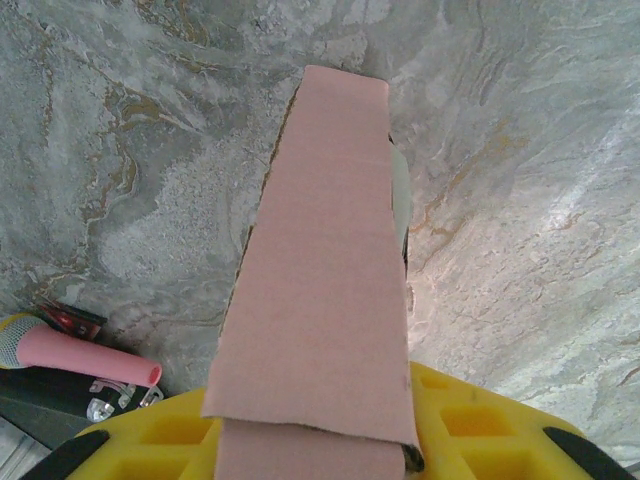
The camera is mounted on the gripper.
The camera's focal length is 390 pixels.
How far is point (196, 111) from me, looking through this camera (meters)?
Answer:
about 0.179 m
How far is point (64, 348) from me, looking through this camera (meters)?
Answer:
about 0.356 m
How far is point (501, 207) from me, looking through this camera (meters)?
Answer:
about 0.170 m
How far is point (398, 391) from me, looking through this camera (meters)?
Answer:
about 0.067 m
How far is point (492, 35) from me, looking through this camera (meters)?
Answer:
about 0.128 m
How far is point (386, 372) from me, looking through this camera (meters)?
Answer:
about 0.070 m
